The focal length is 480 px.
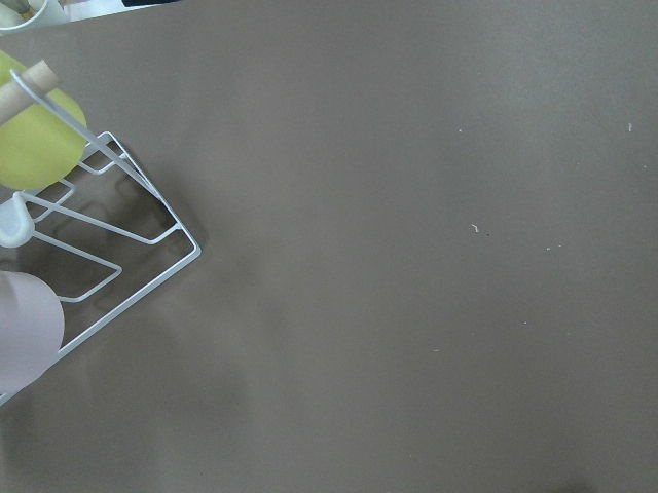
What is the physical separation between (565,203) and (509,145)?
67 mm

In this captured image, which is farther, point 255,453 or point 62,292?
point 62,292

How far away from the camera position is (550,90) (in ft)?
1.371

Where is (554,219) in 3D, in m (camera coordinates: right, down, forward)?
(0.185, -0.025, 0.394)

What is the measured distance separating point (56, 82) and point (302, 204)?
0.203m

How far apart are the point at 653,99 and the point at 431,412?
0.332 m

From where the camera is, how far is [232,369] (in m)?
0.371

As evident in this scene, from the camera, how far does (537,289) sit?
0.382m

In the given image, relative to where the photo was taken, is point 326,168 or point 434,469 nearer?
point 434,469

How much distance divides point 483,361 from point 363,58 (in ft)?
0.912

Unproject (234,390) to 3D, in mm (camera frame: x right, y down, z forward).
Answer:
(-73, 109, 368)

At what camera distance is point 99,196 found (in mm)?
401

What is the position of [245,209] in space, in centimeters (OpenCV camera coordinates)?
(-7.0, -3.4, 39.8)

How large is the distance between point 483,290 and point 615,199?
137mm

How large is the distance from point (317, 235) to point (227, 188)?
0.282 ft

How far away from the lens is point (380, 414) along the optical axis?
36.3 centimetres

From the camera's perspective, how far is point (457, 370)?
369mm

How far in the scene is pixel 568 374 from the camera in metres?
0.367

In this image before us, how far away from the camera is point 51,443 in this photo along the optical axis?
14.23 inches

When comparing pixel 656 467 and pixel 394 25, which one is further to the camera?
pixel 394 25

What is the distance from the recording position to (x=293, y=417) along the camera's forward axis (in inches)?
14.30
